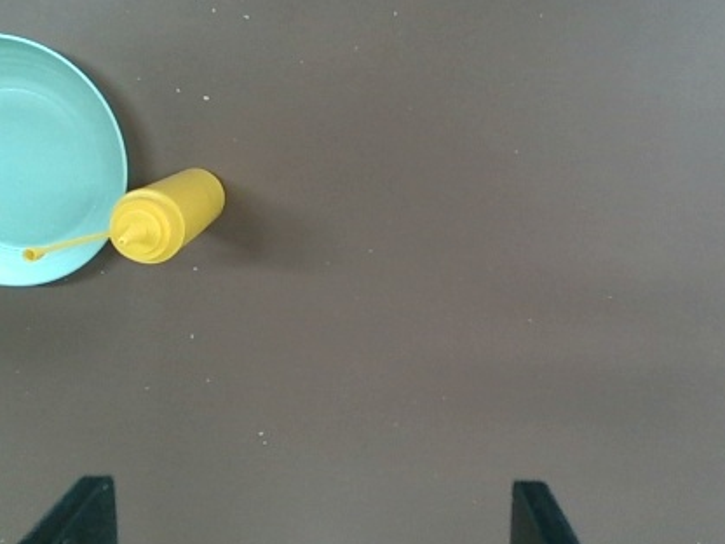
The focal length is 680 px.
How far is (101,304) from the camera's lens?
581 millimetres

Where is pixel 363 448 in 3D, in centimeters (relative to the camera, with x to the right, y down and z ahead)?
(0.1, 15.9, 61.2)

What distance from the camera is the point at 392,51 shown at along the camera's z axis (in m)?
0.525

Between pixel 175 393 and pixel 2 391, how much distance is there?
156mm

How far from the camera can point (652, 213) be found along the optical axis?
55.6cm

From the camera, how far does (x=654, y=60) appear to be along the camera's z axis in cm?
52.5

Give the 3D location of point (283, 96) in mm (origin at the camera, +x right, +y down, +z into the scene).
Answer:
(-63, -140, 534)

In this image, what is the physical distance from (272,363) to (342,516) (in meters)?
0.163

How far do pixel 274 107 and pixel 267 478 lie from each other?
13.06 inches

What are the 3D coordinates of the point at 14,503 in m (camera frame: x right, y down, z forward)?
(-0.324, 0.215, 0.632)

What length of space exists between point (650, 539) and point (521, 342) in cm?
23.5

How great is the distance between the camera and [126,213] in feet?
1.365

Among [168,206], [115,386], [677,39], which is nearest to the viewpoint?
[168,206]

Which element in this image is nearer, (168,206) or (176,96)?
(168,206)

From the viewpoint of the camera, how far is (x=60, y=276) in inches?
21.43

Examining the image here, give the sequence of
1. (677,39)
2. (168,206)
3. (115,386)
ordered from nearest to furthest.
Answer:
(168,206)
(677,39)
(115,386)

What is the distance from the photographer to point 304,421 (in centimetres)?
60.6

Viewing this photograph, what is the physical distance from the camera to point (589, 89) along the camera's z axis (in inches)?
20.91

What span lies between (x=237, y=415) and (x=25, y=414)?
0.632 ft

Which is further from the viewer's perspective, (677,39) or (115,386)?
(115,386)

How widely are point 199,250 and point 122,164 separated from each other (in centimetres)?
9.2

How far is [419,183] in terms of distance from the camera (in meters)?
0.551

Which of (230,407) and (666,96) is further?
(230,407)
